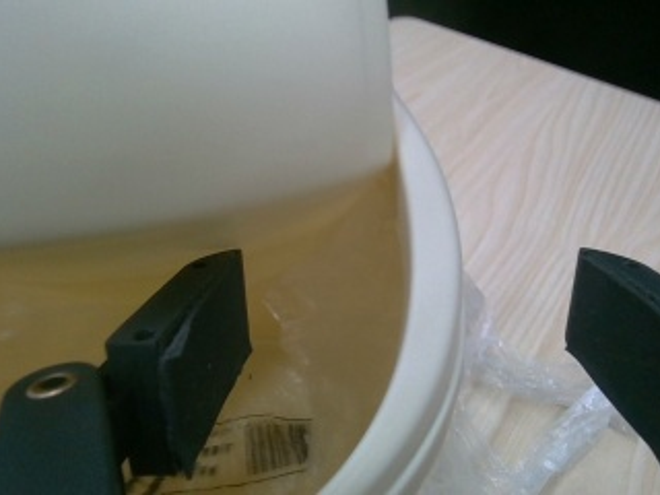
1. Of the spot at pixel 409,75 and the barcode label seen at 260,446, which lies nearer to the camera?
barcode label seen at 260,446
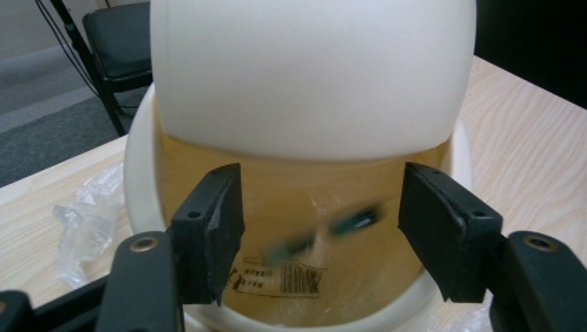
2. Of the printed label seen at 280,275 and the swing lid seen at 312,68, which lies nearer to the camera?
swing lid
